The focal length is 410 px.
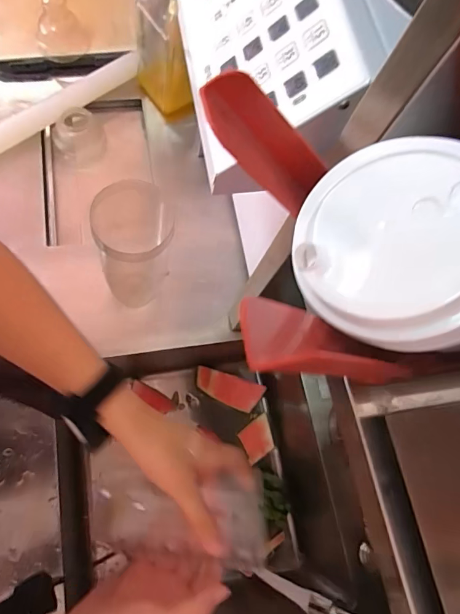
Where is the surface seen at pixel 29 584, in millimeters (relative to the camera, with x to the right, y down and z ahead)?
(-186, 255, 362)

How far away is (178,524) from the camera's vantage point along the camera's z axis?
37.5 centimetres

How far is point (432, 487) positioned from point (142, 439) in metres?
0.330

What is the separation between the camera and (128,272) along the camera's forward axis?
23.40 inches

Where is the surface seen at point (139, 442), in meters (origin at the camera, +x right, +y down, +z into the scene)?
(-0.080, 0.116, 0.348)

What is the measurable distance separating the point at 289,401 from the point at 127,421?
18.13 inches

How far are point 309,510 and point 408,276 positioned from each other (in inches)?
23.76

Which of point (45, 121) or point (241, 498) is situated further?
point (45, 121)

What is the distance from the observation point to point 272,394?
2.515 feet

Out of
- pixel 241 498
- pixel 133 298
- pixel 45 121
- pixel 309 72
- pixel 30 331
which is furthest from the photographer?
pixel 45 121

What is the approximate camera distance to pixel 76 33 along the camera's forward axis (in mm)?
684

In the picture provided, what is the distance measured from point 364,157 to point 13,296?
0.271 m

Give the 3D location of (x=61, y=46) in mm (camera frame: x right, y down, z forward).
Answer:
(-298, -458, 675)

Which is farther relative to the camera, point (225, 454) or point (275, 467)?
point (275, 467)

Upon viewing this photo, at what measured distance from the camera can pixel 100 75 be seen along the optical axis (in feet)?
2.283

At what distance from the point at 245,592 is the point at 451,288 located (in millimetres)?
632

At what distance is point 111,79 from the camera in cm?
70.1

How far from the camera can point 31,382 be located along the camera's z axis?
1.666 feet

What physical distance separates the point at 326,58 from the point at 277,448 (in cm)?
62.5

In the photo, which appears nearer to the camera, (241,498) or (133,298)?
(241,498)

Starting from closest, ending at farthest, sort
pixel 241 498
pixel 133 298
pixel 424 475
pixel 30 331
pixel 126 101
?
pixel 30 331
pixel 241 498
pixel 424 475
pixel 133 298
pixel 126 101

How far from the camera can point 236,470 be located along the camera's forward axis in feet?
1.328

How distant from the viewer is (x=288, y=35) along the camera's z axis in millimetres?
303
